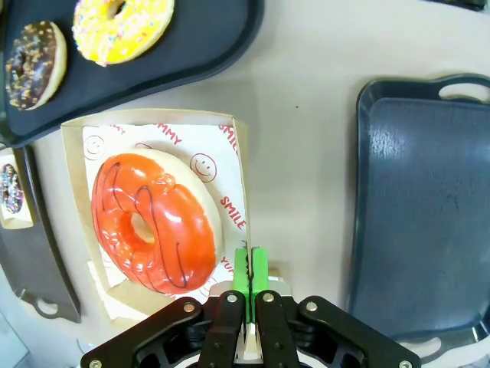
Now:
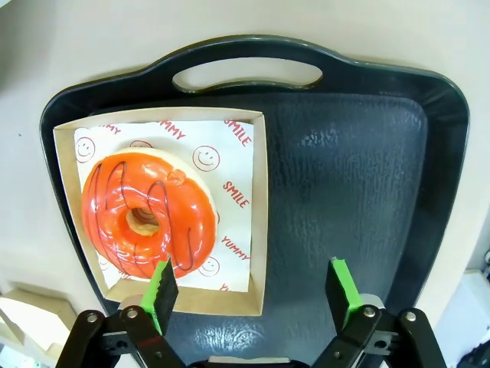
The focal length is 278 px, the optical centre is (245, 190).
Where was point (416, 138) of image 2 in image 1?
out of view
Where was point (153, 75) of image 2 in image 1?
[436, 83]
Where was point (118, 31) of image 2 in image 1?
[396, 52]
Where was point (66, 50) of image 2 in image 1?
[357, 53]
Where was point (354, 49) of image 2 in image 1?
out of view
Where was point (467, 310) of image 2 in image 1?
out of view
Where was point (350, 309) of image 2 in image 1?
on the gripper
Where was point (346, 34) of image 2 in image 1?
out of view
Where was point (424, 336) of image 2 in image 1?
on the gripper
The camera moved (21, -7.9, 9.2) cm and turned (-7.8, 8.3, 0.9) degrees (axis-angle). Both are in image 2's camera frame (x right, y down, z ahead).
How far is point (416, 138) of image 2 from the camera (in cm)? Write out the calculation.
In image 1: out of view, so can't triangulate
Estimated depth ≈ 16.7 cm
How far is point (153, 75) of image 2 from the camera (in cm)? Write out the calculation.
In image 1: (436, 83)
Lens distortion: too large to triangulate
Estimated depth ≈ 13.7 cm
